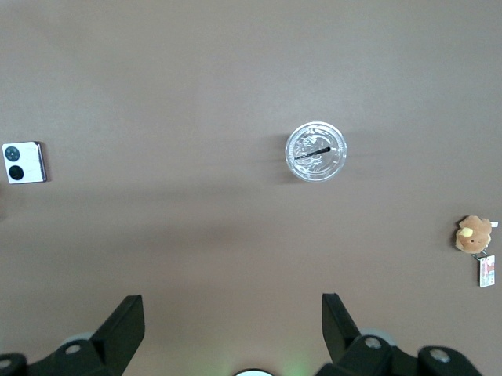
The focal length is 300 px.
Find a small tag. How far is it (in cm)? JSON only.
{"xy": [487, 262], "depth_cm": 64.9}
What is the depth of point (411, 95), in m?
0.599
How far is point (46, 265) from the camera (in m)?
0.692
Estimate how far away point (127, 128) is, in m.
0.631
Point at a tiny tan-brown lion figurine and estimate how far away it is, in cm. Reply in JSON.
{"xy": [473, 235], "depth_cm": 60.5}
